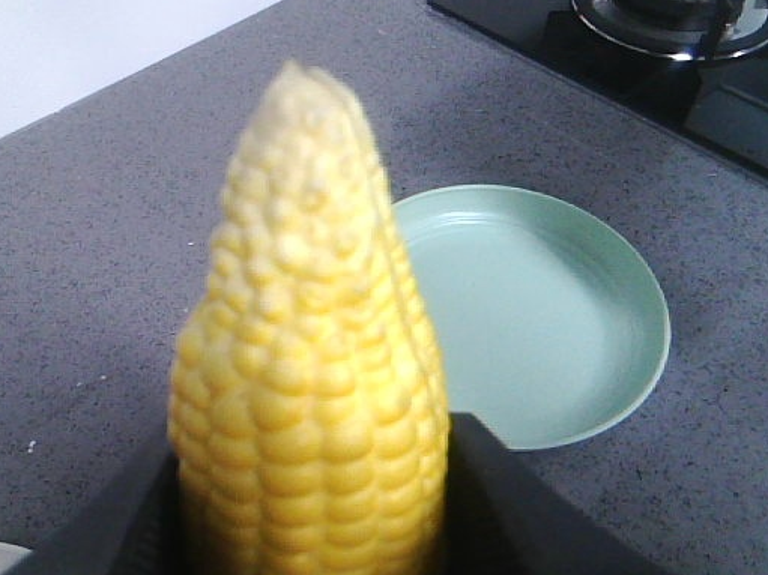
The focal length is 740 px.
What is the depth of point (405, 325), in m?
0.091
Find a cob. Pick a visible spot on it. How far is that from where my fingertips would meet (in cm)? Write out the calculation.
Where the fingertips would meet: at (315, 464), depth ≈ 12.0 cm
Cob: at (308, 424), depth ≈ 8.5 cm
Forward = object depth - fingertip depth = 8.5 - 12.0 = -3.5 cm
Right of the fingertips ≈ -0.1 cm
Down from the fingertips ≈ -1.3 cm
Total distance = sqrt(forward^2 + right^2 + down^2) = sqrt((-3.5)^2 + (-0.1)^2 + (-1.3)^2) = 3.7 cm
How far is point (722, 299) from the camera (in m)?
0.471
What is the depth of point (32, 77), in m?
0.586
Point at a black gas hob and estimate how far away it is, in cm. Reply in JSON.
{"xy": [699, 42], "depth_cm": 62.1}
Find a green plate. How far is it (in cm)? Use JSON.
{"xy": [549, 311], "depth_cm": 45.8}
